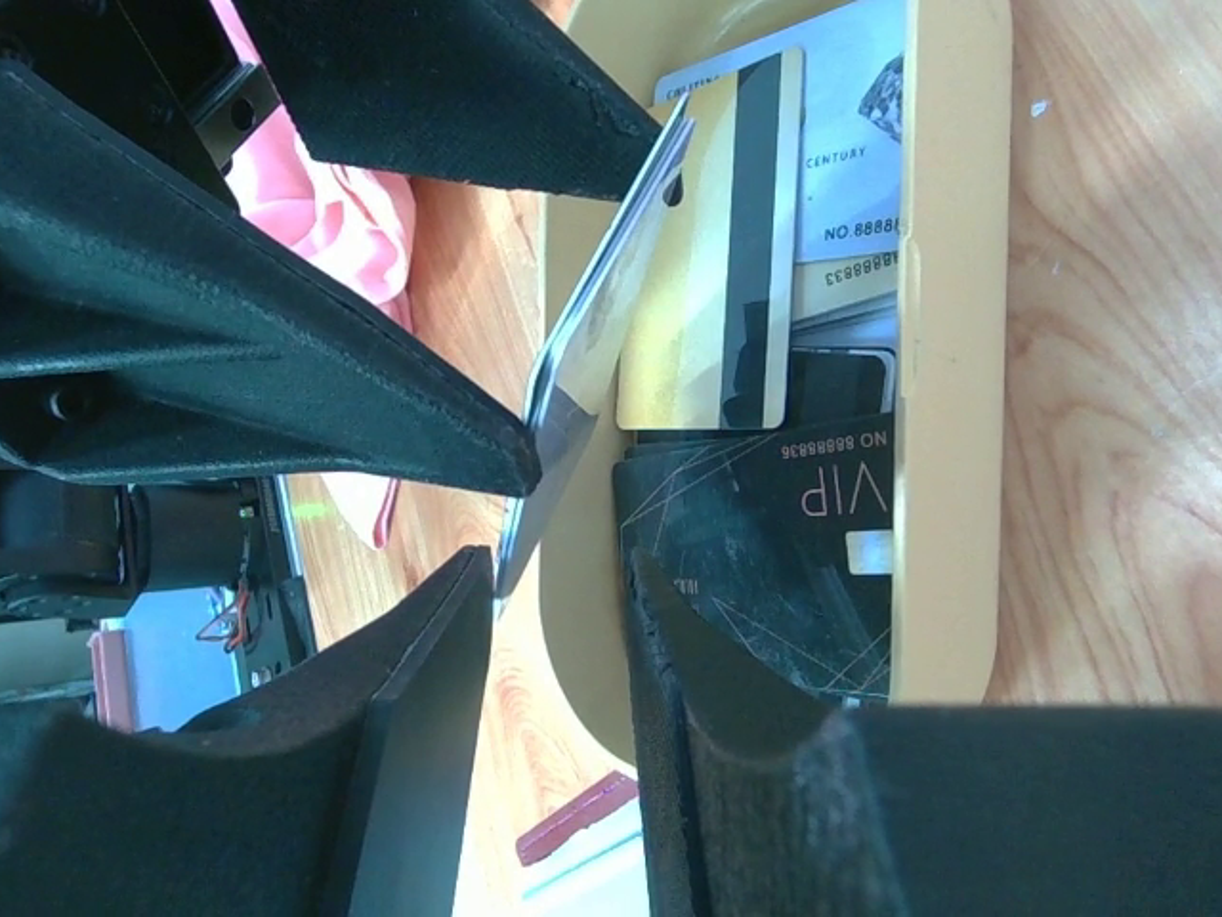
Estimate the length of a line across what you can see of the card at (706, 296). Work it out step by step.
Real span ~ 8.4 cm
Edges: (699, 429), (720, 80)
Span in pixels = sqrt((720 - 699)**2 + (429 - 80)**2) = 350 px
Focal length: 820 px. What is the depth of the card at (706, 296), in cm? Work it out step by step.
Distance = focal length * real span / span in pixels = 820 * 8.4 / 350 = 19.7 cm
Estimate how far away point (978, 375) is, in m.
0.144
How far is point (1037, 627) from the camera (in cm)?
15.6
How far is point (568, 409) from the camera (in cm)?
11.7
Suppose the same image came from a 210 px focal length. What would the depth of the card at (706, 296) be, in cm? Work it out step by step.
Distance = focal length * real span / span in pixels = 210 * 8.4 / 350 = 5.0 cm
